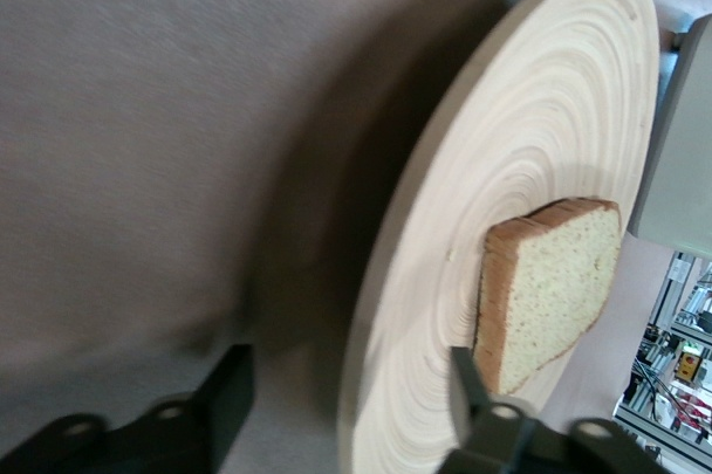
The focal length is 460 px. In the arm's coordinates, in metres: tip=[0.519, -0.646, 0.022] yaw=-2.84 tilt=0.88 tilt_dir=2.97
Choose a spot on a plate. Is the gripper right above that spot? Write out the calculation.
Plate: pixel (542, 121)
Spot straight below the gripper: (305, 349)
Error right in the picture ≈ 0.149 m
Error up in the picture ≈ 0.066 m
Picture right, in the arm's axes = (cos(yaw), sin(yaw)) = (cos(-2.84), sin(-2.84)) = (-0.955, -0.297)
Picture up, in the arm's axes = (-sin(yaw), cos(yaw)) = (0.297, -0.955)
Move = error right × picture right + error up × picture up = 0.149 × (-0.955, -0.297) + 0.066 × (0.297, -0.955) = (-0.123, -0.107) m
Target = tip + move = (0.519, -0.646) + (-0.123, -0.107) = (0.396, -0.753) m
Distance to move = √((-0.123)² + (-0.107)²) = 0.163 m
Lined up (within 0.02 m)? 0.163 ≥ 0.02, so no
